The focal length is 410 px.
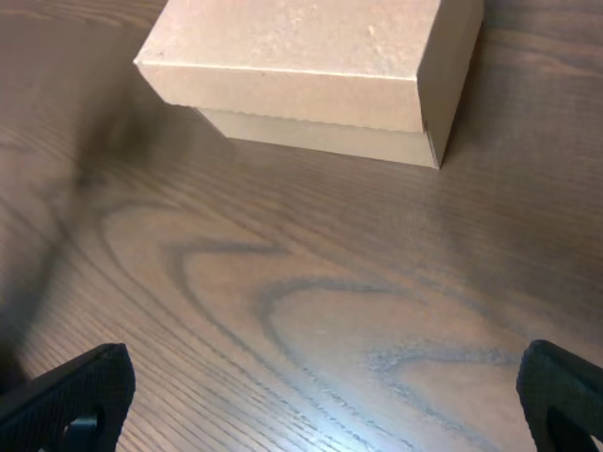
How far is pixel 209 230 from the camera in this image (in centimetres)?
34.2

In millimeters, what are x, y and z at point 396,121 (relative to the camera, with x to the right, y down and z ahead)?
(51, -57, 217)

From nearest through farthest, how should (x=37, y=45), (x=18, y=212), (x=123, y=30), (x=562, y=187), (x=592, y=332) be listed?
(x=592, y=332)
(x=562, y=187)
(x=18, y=212)
(x=123, y=30)
(x=37, y=45)

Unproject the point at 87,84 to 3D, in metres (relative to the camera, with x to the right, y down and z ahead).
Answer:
(-0.250, -0.166, 0.487)

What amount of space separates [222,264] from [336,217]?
0.098 m

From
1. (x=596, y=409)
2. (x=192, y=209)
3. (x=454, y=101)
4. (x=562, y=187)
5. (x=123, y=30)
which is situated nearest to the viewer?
(x=596, y=409)

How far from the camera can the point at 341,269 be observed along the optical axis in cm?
28.4

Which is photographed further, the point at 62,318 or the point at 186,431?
the point at 62,318

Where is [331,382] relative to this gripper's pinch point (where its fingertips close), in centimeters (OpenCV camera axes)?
(1.4, 6.6, 16.7)

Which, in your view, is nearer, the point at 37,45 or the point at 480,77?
the point at 480,77

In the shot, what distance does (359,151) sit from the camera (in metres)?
0.298

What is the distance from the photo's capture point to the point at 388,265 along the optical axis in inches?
10.65

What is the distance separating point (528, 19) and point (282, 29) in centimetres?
18.9

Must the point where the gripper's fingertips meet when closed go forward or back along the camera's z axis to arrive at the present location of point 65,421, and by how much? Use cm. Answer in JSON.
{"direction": "back", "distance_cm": 1.9}

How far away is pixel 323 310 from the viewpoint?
0.279m

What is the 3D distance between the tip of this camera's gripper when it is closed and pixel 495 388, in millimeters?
174

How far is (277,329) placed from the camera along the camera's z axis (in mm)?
289

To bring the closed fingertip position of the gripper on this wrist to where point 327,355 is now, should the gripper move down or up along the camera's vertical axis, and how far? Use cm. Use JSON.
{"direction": "down", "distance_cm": 5.1}

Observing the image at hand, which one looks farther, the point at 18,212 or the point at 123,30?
the point at 123,30

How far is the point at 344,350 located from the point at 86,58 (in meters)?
0.475

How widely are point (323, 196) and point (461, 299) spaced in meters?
0.123

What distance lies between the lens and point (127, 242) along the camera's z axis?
1.236ft

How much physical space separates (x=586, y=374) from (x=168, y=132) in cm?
39.4

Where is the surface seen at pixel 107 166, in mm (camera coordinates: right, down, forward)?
(-197, -61, 423)

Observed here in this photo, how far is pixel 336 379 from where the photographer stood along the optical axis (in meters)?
0.261

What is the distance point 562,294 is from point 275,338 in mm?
183

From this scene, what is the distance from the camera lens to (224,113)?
319mm
